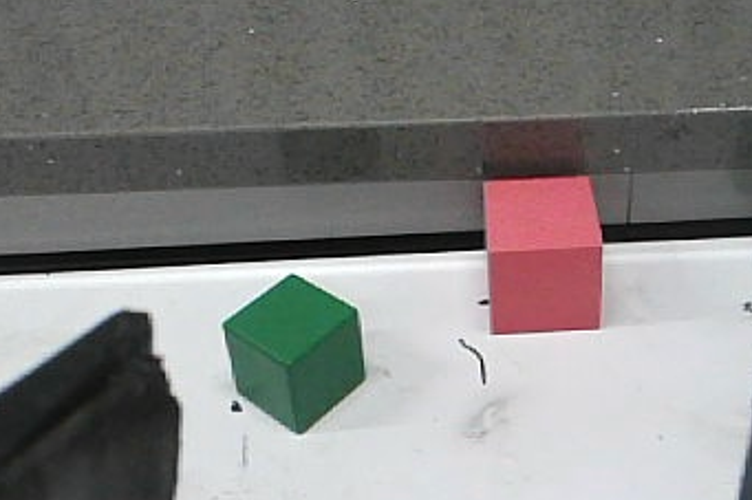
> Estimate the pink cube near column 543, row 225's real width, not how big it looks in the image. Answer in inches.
2.3 inches
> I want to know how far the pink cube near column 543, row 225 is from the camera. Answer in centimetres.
That's 56.3 centimetres.
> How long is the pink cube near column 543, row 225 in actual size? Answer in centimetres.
around 8.0 centimetres
